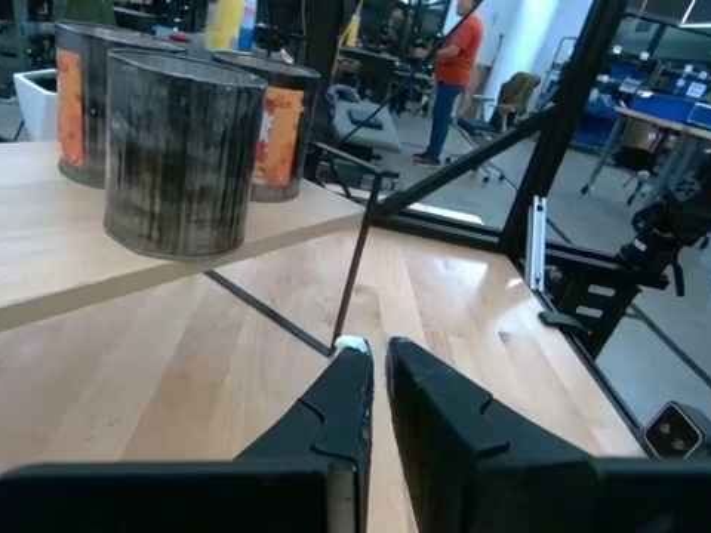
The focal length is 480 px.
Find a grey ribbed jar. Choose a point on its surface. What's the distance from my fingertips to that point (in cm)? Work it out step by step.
Where the fingertips would meet: at (375, 355), depth ≈ 11.0 cm
Grey ribbed jar: at (184, 102), depth ≈ 21.5 cm
Ahead = object depth - fingertip depth = 21.5 - 11.0 = 10.5 cm
Right of the fingertips ≈ -7.6 cm
Down from the fingertips ≈ -9.5 cm
Distance = √(ahead² + right² + down²) = √(10.5² + (-7.6)² + (-9.5)²) = 16.1 cm
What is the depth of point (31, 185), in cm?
28.5
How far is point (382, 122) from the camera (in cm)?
120.2
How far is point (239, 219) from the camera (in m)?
0.265
